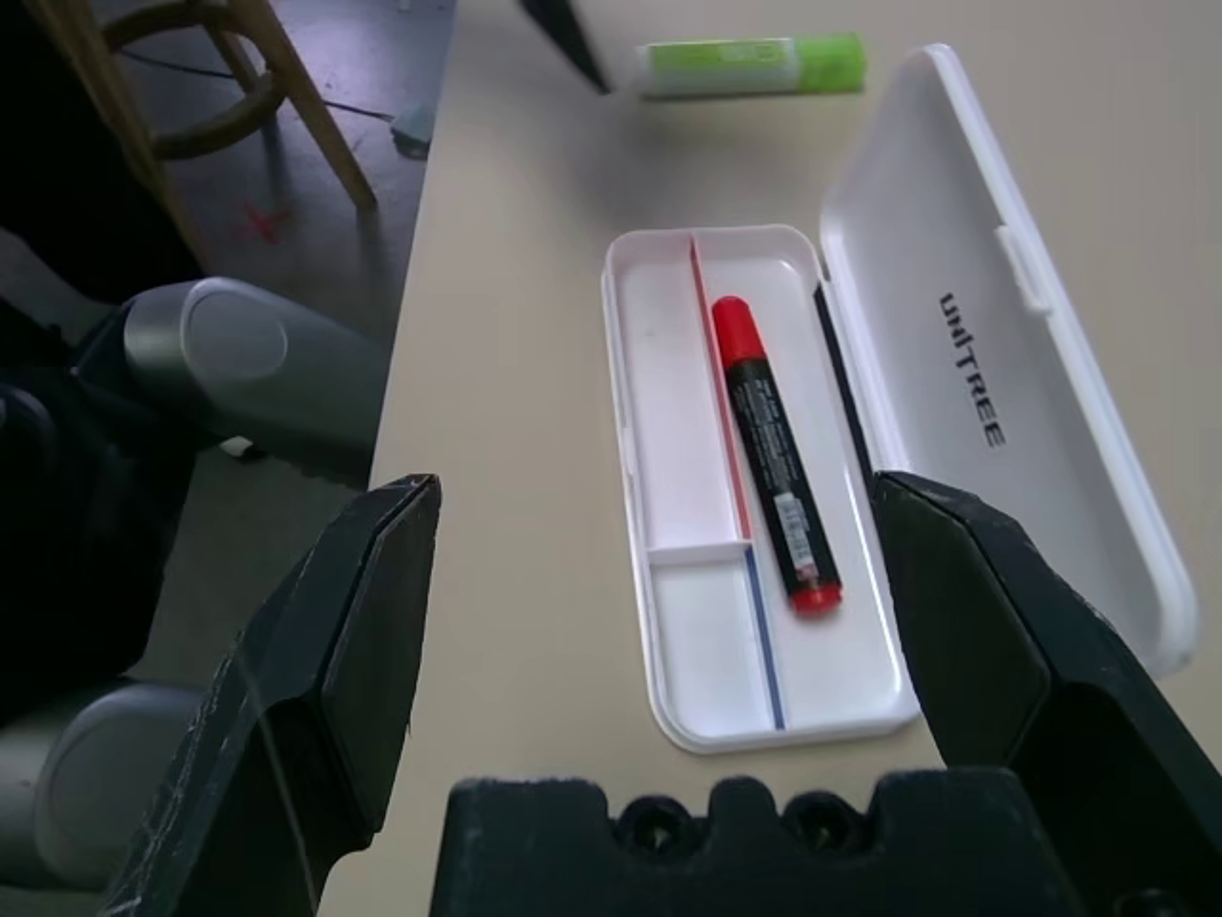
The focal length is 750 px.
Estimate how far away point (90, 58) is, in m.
0.867
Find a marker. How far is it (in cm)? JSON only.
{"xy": [799, 543], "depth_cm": 24.7}
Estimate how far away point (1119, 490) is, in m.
0.169
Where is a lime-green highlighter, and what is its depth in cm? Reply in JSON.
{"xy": [816, 62], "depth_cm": 35.7}
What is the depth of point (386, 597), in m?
0.095
